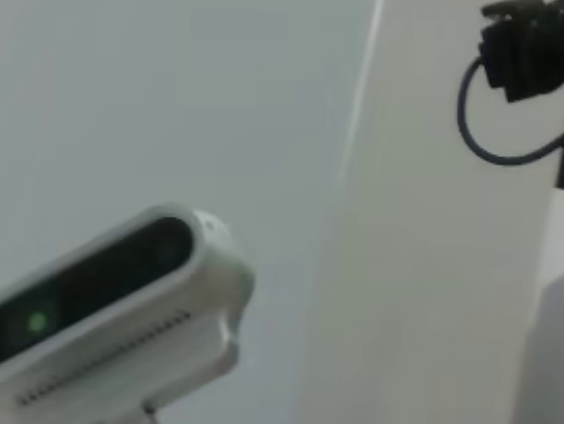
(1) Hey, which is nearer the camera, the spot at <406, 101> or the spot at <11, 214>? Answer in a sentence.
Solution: Of the spot at <406, 101> and the spot at <11, 214>, the lower depth value goes to the spot at <11, 214>.
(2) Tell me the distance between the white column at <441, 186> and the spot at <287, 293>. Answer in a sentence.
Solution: Going straight from the white column at <441, 186> to the spot at <287, 293> covers 1.29 meters.
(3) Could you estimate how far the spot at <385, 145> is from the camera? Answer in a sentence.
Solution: Seen from the camera, the spot at <385, 145> lies at a depth of 2.04 meters.
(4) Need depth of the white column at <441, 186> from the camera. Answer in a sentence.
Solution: The white column at <441, 186> sits 2.04 meters from the camera.
